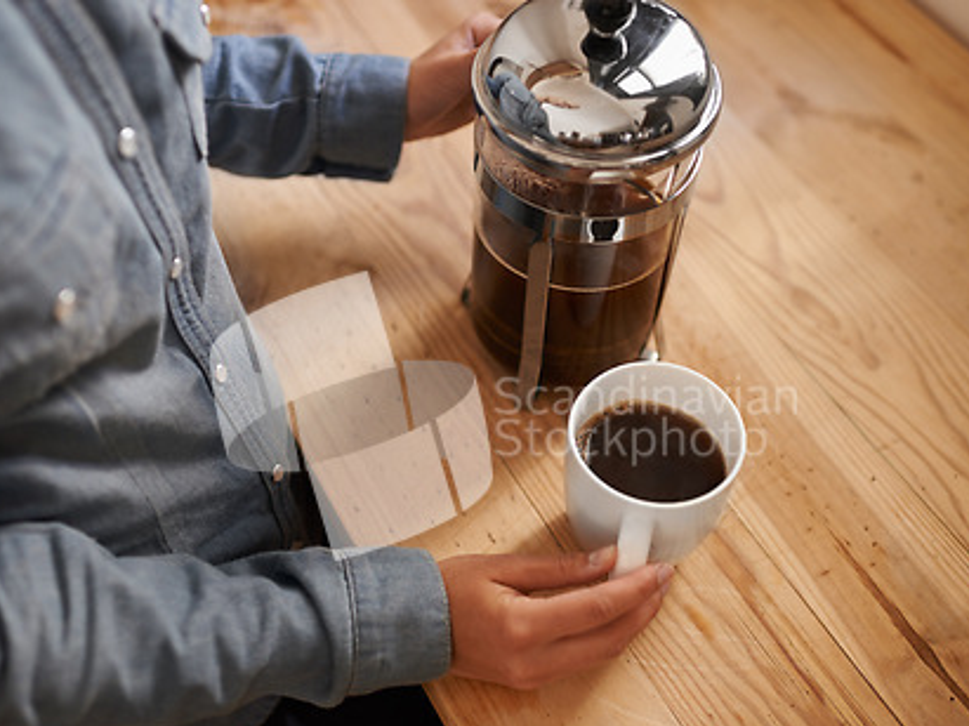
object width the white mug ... 0.08 m.
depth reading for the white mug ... 0.75 m.
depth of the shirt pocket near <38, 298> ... 0.67 m.
